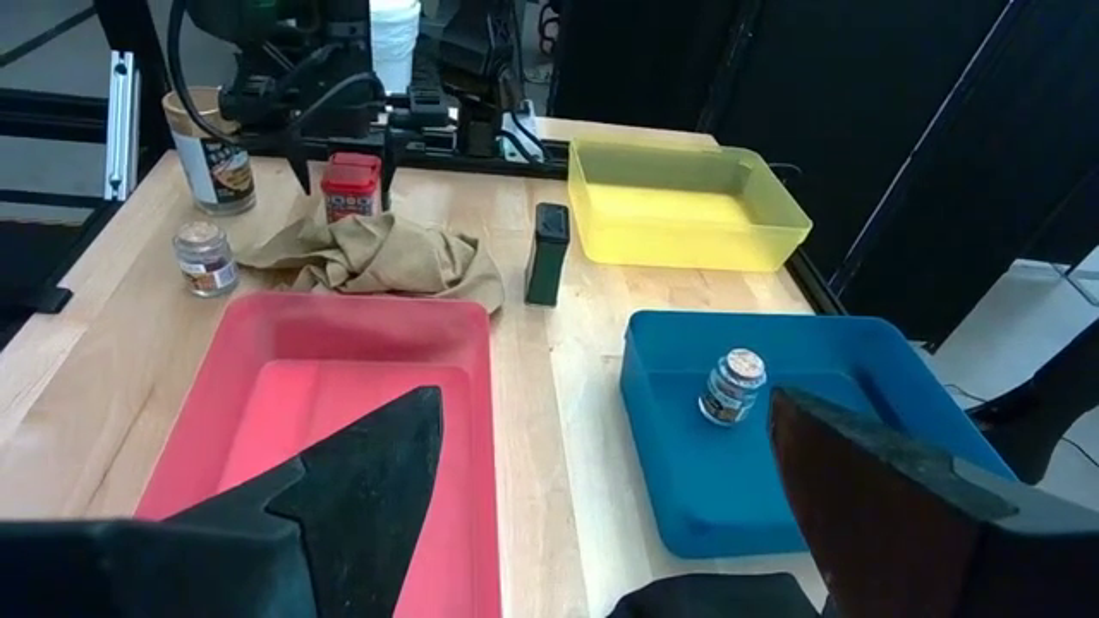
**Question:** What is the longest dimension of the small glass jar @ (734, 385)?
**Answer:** 2.7 inches, roughly.

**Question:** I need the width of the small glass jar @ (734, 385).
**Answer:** Around 1.6 inches across.

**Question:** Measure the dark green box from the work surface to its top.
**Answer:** It stands 3.3 inches high.

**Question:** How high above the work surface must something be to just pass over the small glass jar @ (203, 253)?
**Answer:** Its top is 2.2 inches up.

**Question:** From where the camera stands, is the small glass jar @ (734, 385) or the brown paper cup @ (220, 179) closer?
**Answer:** It looks like the small glass jar is nearer.

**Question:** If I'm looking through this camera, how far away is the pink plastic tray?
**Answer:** 17.1 inches from the camera.

